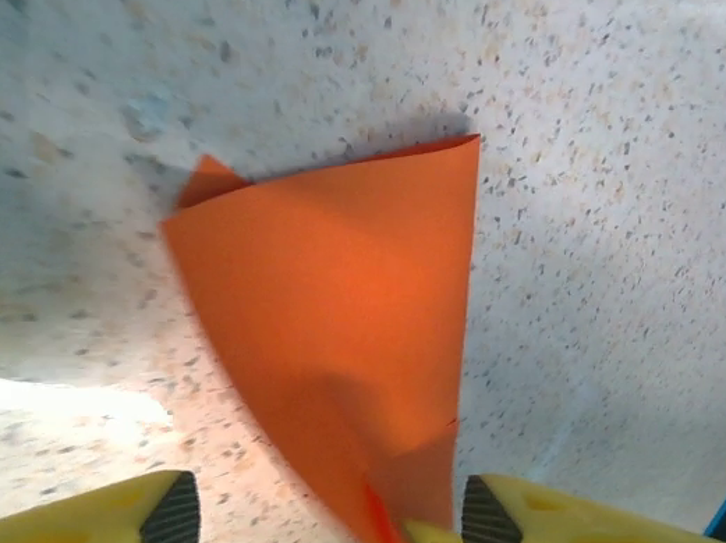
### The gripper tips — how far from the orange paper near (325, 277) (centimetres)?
approx. 5.9 cm

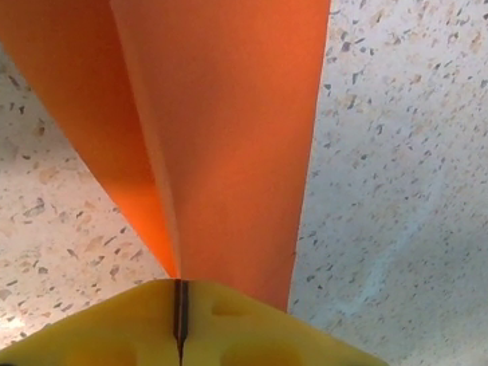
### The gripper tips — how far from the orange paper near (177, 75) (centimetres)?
approx. 4.4 cm

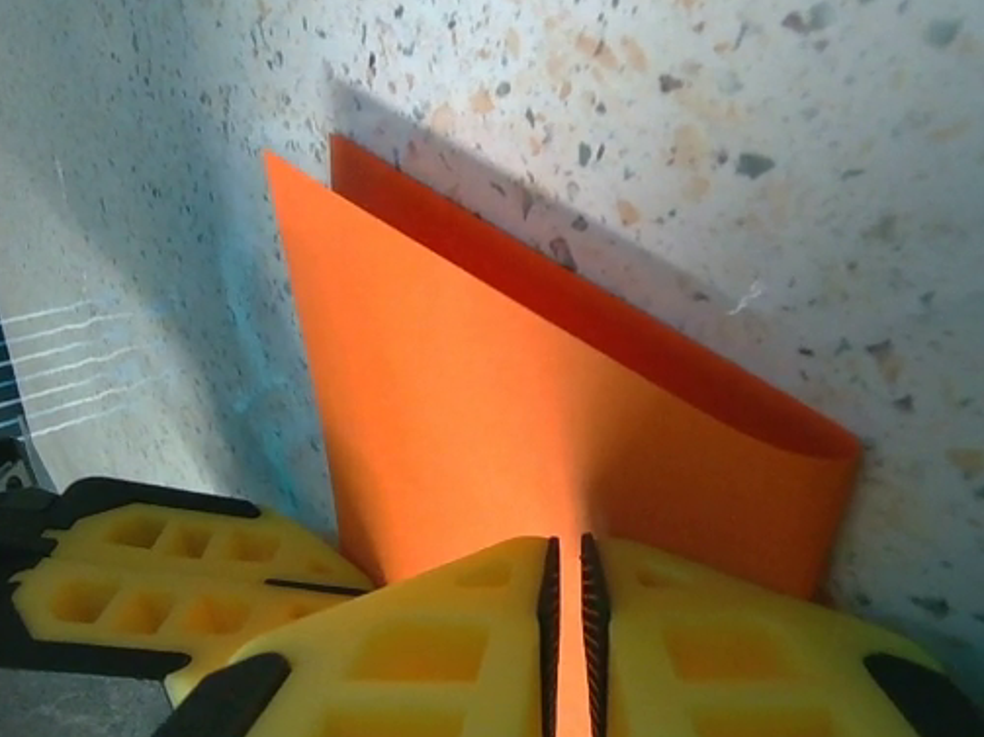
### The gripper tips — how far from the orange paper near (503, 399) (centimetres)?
approx. 2.4 cm

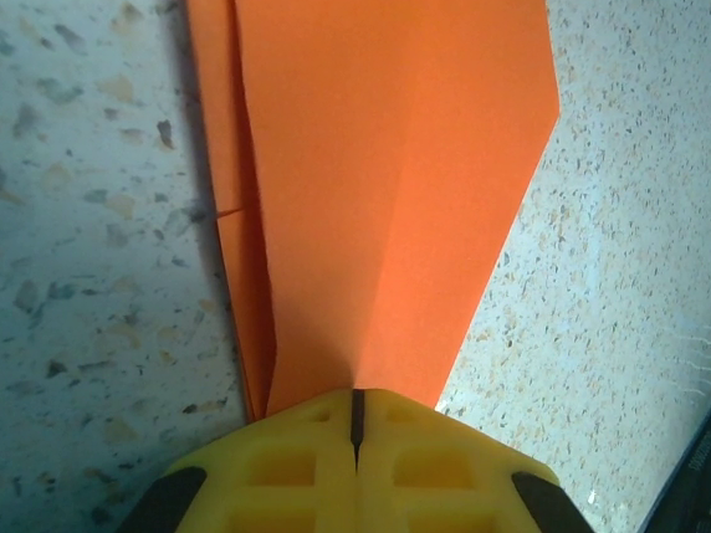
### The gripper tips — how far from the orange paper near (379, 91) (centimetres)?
approx. 6.2 cm

